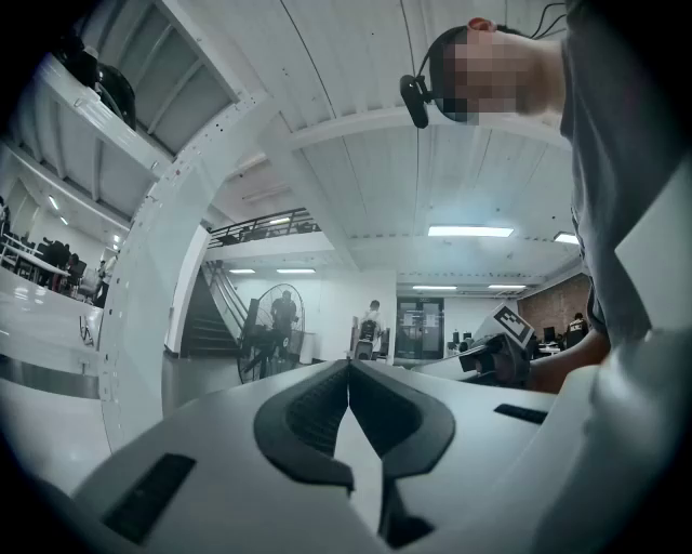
Input: Report the depth value at the spot at 238,232. I need it in m.
Output: 4.43
Input: how far away is the spot at 430,346 from the camera in this shot
I need it in m.
Output: 5.03
Input: How far away does the spot at 401,159 sit from the point where this was shot, in m?
Output: 1.46
